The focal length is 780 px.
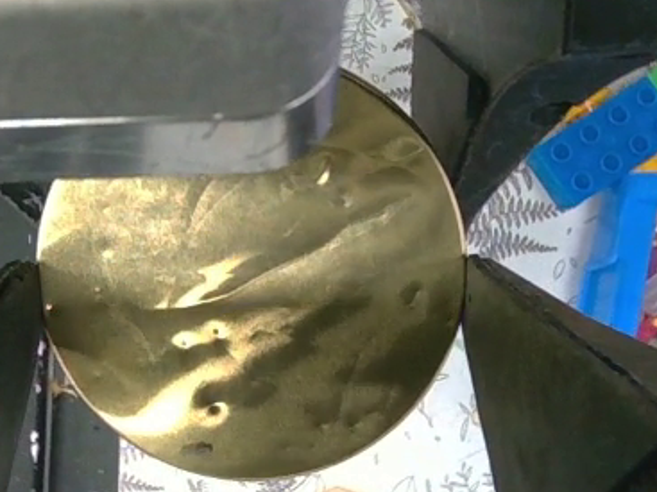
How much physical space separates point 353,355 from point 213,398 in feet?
0.091

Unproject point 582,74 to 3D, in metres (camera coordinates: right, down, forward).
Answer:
(0.040, -0.027, 0.125)

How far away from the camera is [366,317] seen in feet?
0.488

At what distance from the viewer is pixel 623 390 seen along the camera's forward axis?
8.8 cm

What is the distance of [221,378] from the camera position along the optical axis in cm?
14.8

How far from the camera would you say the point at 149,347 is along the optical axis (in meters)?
0.146

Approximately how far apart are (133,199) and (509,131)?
72 millimetres

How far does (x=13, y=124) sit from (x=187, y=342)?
100 mm

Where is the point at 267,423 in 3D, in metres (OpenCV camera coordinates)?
(-0.012, 0.033, 0.150)

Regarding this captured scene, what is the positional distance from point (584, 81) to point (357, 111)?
0.040 metres

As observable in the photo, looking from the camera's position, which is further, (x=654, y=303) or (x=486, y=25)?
(x=654, y=303)

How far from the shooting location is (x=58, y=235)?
0.143 metres

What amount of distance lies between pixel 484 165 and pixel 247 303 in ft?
0.180

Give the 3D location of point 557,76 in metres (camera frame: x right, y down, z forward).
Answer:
(0.036, -0.027, 0.125)

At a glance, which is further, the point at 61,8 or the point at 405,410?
the point at 405,410

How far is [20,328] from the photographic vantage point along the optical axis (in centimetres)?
13.1

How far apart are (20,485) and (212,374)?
28.4cm

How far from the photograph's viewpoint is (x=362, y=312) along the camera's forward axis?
0.487ft

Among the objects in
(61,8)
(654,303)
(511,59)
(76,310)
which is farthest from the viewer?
(654,303)

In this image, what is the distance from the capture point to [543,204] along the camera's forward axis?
0.408m

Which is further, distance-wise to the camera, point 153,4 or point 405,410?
point 405,410

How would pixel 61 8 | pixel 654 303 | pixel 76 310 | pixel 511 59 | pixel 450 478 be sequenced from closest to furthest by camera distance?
pixel 61 8 < pixel 511 59 < pixel 76 310 < pixel 654 303 < pixel 450 478

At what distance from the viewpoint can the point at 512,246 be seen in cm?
40.5
